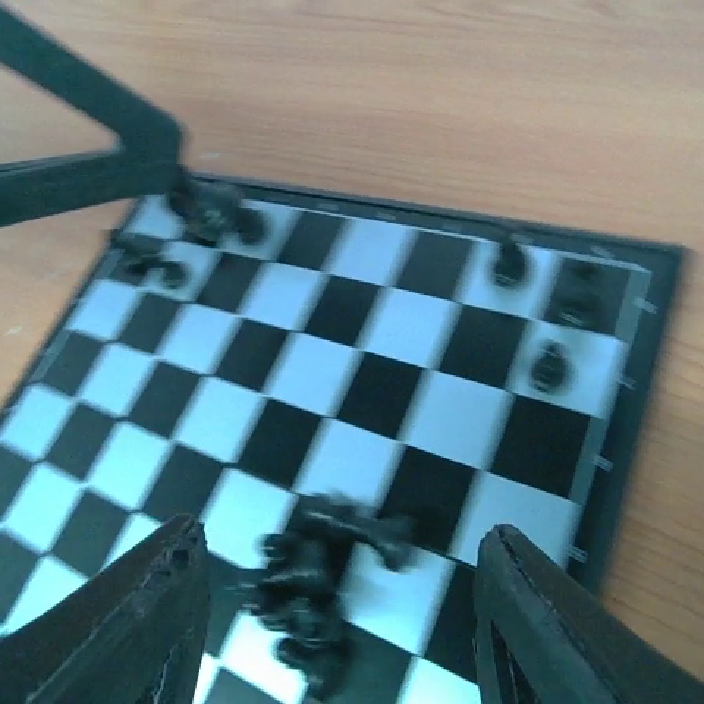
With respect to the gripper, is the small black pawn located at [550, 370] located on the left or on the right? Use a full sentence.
Aligning the TCP with the small black pawn located at [550, 370] requires a shift to the right.
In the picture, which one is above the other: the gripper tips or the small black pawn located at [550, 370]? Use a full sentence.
In the picture, the small black pawn located at [550, 370] is above the gripper tips.
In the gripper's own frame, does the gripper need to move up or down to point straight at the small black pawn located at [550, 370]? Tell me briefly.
Shift down.
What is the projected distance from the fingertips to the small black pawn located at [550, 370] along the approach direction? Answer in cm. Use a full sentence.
The along-axis distance from the fingertips to the small black pawn located at [550, 370] works out to 11.4 centimetres.
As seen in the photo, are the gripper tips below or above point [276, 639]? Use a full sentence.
The gripper tips appear above point [276, 639] in the photo.
